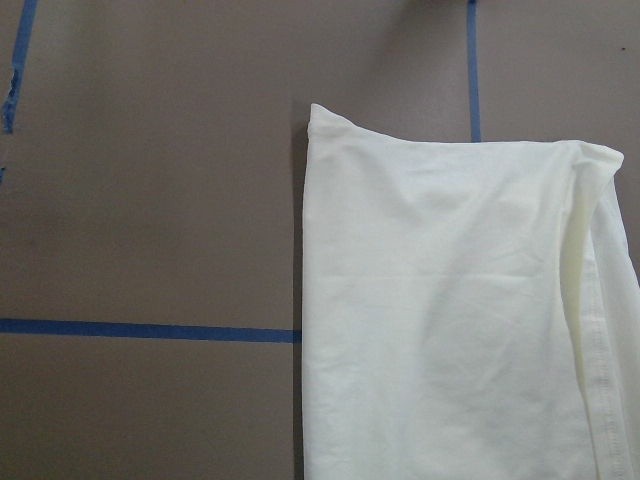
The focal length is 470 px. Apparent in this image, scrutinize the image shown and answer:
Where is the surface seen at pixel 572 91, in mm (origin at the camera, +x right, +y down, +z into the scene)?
(260, -156, 480)

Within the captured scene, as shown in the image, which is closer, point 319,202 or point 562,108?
point 319,202

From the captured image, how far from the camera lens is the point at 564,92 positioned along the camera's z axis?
0.477 metres

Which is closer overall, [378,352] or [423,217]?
[378,352]

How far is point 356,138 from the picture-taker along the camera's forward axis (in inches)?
16.30

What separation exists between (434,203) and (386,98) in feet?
0.351

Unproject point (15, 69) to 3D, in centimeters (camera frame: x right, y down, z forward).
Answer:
(-24.0, -13.6, 36.3)

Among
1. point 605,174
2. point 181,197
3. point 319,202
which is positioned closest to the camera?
point 181,197

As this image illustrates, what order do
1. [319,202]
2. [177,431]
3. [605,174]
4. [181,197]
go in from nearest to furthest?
[177,431] < [181,197] < [319,202] < [605,174]

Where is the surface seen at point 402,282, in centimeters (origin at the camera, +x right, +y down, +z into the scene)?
(6.9, 3.4, 39.3)

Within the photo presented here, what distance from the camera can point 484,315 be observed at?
1.316 feet

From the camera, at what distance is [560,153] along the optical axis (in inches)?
18.04

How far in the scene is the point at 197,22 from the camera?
0.404 meters

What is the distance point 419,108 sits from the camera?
0.436 m

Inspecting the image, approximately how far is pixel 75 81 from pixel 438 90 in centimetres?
31.7

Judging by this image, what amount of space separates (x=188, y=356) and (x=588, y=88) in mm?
472

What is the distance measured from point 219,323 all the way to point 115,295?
7.9 cm

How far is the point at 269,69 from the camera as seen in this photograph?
0.410m

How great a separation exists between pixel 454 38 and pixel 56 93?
36.4cm

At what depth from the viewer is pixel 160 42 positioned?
0.393 m

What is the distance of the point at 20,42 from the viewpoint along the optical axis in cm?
36.8

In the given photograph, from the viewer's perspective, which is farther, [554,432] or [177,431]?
[554,432]

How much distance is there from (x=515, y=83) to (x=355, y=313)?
288 mm
